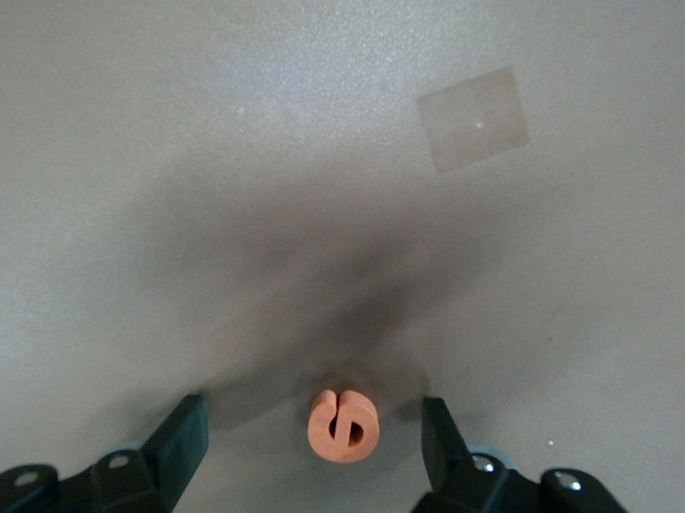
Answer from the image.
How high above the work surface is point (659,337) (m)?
0.000 m
